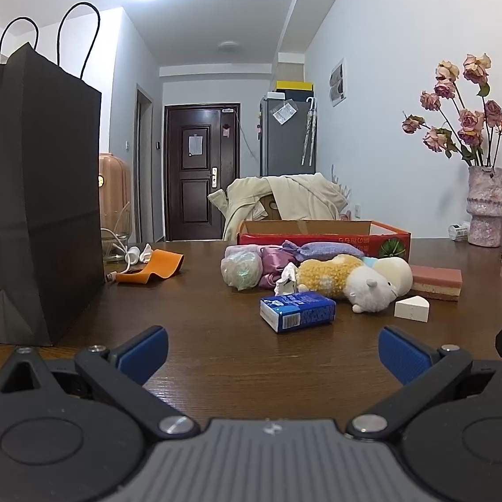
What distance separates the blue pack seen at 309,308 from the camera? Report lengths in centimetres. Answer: ~36.1 cm
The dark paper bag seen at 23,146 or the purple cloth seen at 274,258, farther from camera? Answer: the purple cloth
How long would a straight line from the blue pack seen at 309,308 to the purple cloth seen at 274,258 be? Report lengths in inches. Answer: ~6.2 in
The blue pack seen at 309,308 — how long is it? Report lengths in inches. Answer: ~3.4 in
